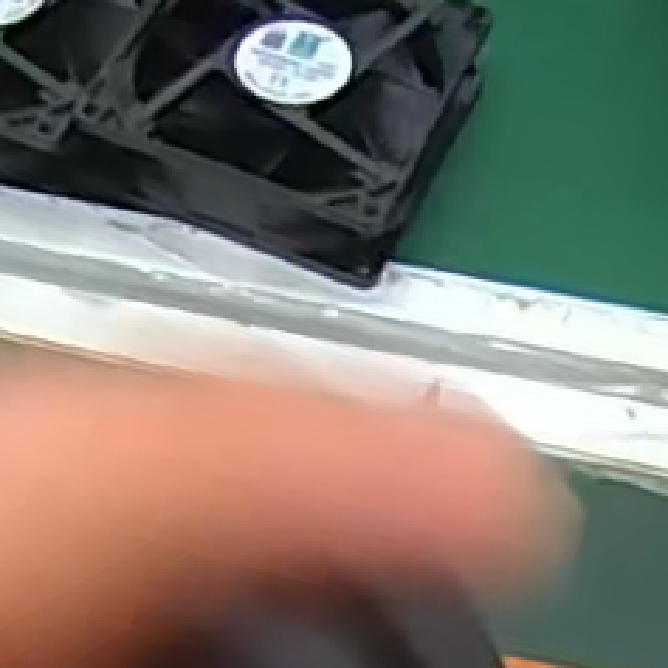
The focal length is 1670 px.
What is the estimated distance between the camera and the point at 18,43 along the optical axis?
411 millimetres

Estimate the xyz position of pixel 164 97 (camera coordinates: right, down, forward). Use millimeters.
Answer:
(-41, -57, 398)

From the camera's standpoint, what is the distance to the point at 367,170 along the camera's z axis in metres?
0.383

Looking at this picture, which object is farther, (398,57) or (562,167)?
(562,167)

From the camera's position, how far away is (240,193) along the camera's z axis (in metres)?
0.390

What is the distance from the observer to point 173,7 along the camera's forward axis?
1.363 ft

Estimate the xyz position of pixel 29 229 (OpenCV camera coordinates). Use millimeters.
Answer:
(-74, -25, 401)

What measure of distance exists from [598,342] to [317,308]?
0.216 ft

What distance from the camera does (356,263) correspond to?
1.302ft

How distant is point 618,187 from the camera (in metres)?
0.475

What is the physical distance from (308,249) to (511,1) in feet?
0.401

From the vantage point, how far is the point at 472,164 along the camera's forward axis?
0.474 m

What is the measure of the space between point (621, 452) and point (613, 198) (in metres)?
0.122

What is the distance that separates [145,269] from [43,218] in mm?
29

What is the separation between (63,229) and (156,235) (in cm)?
2.3

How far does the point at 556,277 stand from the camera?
47.2 cm

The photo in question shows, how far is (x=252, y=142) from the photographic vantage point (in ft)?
1.309

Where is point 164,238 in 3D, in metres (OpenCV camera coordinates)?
(-0.041, -0.023, 0.401)

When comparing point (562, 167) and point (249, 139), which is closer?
point (249, 139)
